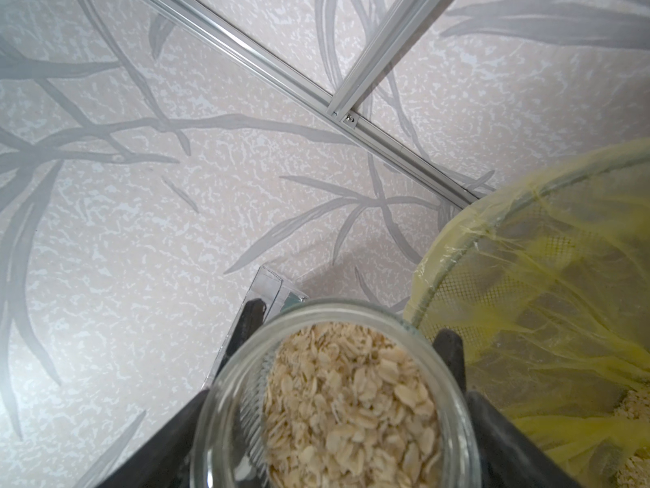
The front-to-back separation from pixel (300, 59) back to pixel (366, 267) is 105 millimetres.
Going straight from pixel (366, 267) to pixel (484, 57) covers 363 millimetres.
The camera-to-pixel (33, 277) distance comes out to 408 millimetres.
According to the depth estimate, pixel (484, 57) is 320 millimetres from the camera.
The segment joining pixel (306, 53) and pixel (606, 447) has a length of 585 millimetres.
